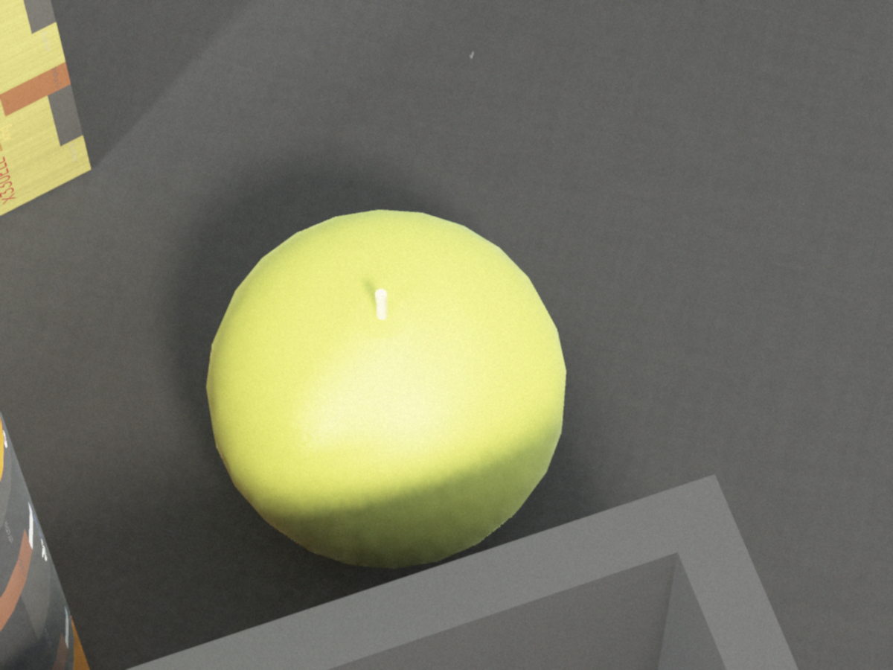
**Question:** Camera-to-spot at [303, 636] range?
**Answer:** The range from the camera to the spot at [303, 636] is 57.6 centimeters.

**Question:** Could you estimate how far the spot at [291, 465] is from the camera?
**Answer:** Relative to the camera, the spot at [291, 465] sits at a depth of 65.8 centimeters.

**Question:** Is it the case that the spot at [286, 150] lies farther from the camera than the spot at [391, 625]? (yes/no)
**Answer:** yes

